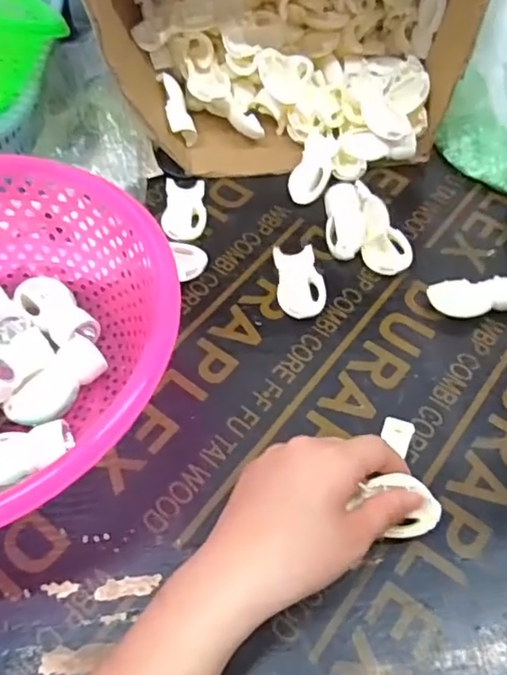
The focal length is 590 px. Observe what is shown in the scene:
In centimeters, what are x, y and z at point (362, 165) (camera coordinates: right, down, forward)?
(9.4, -14.7, 50.8)

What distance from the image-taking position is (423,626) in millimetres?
321

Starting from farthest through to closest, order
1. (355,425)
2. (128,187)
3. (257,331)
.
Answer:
1. (128,187)
2. (257,331)
3. (355,425)

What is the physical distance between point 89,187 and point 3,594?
0.822 ft

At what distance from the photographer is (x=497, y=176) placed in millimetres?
495

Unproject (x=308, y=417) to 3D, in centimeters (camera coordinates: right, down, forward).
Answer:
(3.7, 5.3, 39.4)

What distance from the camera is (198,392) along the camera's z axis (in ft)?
1.35

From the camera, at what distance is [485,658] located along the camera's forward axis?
30.9cm

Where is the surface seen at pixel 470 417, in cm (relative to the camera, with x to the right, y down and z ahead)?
(14.5, 5.4, 38.8)

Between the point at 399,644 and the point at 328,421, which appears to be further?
the point at 328,421

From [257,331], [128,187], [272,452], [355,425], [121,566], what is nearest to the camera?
[272,452]

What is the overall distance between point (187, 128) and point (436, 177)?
8.73 inches

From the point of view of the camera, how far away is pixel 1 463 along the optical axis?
36.0cm

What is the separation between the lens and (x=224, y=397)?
1.341ft

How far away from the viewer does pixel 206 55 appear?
1.706ft

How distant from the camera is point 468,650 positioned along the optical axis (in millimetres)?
313

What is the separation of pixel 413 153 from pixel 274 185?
4.91 inches

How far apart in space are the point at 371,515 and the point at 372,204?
250 millimetres

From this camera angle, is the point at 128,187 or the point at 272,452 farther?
the point at 128,187

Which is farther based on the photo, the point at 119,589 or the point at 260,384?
the point at 260,384

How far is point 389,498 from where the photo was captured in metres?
0.32

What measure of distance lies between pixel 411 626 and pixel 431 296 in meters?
0.23

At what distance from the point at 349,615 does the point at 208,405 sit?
0.524ft
